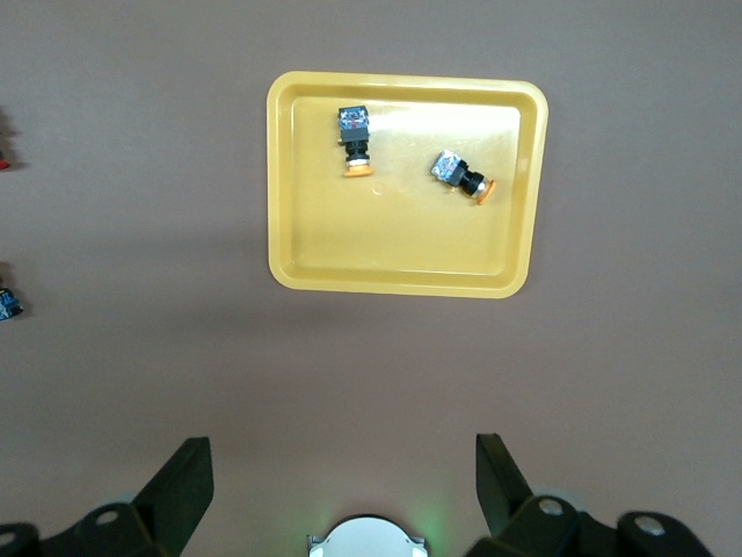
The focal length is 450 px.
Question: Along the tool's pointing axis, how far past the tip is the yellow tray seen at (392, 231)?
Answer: 43.7 cm

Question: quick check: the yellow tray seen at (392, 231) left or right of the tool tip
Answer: Right

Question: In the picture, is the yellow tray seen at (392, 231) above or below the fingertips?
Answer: Above

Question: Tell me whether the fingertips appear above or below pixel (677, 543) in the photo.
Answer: Above

